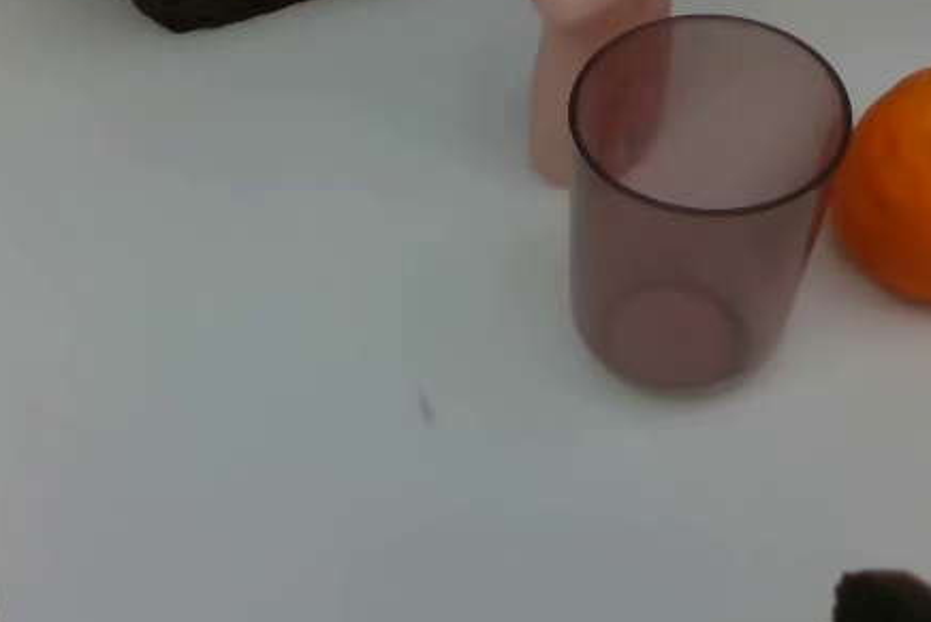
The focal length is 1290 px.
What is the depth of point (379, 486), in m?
0.389
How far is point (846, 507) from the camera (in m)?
0.376
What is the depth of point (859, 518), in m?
0.374
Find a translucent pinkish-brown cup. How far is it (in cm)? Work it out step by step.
Location: (712, 120)
Opposite edges: (711, 18), (711, 387)
Apparent span = 387 - 18 = 369 px
Real span ≈ 10.8 cm
Depth = focal length * real span / apparent span = 1290 * 10.8 / 369 = 37.8 cm
